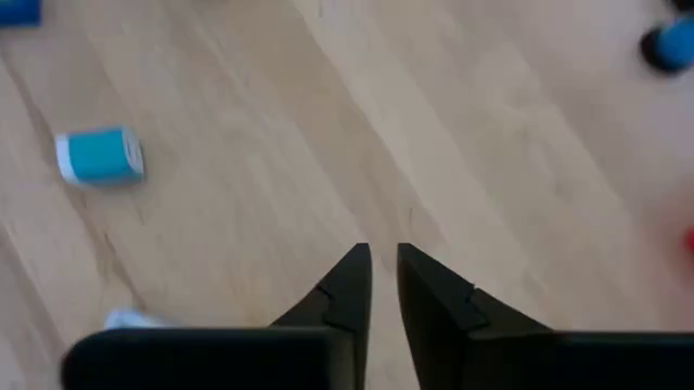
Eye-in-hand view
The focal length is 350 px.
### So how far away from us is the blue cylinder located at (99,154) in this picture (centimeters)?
19.9 cm.

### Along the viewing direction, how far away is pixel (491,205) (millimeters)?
256 mm.

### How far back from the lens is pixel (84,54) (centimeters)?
23.5 cm.

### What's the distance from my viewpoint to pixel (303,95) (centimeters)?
25.2 cm.

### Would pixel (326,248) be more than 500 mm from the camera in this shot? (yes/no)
No.

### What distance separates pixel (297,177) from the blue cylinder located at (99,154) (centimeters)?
11.6 cm.

